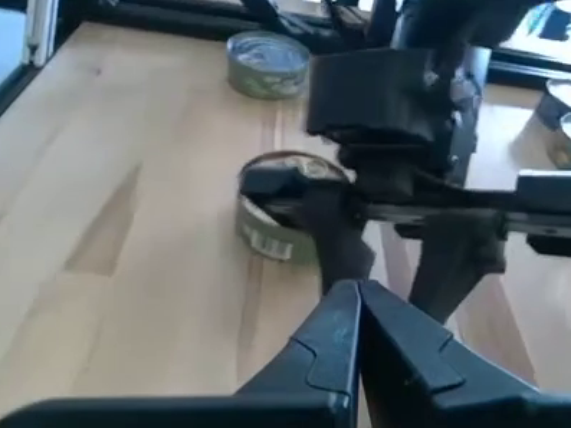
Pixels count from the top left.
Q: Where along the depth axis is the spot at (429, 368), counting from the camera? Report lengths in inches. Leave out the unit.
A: 2.5
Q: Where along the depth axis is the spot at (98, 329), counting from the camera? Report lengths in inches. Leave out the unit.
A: 10.7
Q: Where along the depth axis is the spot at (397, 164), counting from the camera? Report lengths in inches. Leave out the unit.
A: 8.8
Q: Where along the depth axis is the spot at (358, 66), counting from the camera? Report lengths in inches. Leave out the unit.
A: 7.5
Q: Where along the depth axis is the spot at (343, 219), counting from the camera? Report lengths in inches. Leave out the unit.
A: 9.3
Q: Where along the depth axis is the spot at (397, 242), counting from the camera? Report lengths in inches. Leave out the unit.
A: 13.8
